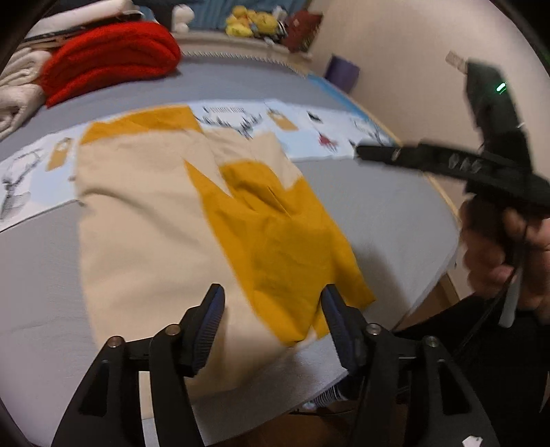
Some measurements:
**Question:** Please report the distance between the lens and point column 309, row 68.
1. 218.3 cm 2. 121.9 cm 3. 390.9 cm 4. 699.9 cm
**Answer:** 2.

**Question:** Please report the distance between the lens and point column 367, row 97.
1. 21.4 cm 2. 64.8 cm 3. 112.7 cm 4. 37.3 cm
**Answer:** 3.

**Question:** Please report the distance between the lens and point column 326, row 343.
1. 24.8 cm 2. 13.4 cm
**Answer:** 1.

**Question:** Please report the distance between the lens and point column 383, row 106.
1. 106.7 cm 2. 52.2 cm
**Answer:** 1.

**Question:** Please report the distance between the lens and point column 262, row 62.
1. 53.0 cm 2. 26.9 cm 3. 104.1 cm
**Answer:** 3.

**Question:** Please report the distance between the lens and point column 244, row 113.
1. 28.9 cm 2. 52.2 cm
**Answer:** 2.

